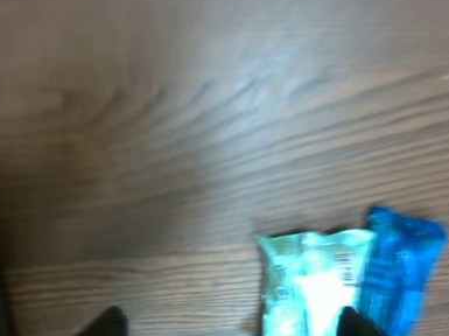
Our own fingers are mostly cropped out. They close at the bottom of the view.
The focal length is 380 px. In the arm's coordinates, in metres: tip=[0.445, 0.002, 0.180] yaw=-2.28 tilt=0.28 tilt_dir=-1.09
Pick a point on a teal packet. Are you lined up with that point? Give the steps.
Teal packet: at (315, 261)
Where the gripper would land: (196, 189)
Gap right in the image ≈ 0.081 m
Gap up in the image ≈ -0.045 m
Image right, in the arm's axes = (cos(yaw), sin(yaw)) = (cos(-2.28), sin(-2.28)) = (-0.651, -0.759)
Image up, in the arm's axes = (-sin(yaw), cos(yaw)) = (0.759, -0.651)
Move = gap right × image right + gap up × image up = 0.081 × (-0.651, -0.759) + (-0.045) × (0.759, -0.651) = (-0.087, -0.032) m
New position = tip + move = (0.445, 0.002) + (-0.087, -0.032) = (0.358, -0.030) m
Distance to move = √((-0.087)² + (-0.032)²) = 0.093 m
Lined up (within 0.02 m)? 0.093 ≥ 0.02, so no
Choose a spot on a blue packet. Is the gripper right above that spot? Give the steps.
Blue packet: at (408, 237)
Where the gripper would land: (196, 189)
Gap right in the image ≈ 0.154 m
Gap up in the image ≈ -0.032 m
Image right, in the arm's axes = (cos(yaw), sin(yaw)) = (cos(-2.28), sin(-2.28)) = (-0.651, -0.759)
Image up, in the arm's axes = (-sin(yaw), cos(yaw)) = (0.759, -0.651)
Move = gap right × image right + gap up × image up = 0.154 × (-0.651, -0.759) + (-0.032) × (0.759, -0.651) = (-0.125, -0.096) m
New position = tip + move = (0.445, 0.002) + (-0.125, -0.096) = (0.320, -0.094) m
Distance to move = √((-0.125)² + (-0.096)²) = 0.158 m
Lined up (within 0.02 m)? 0.158 ≥ 0.02, so no
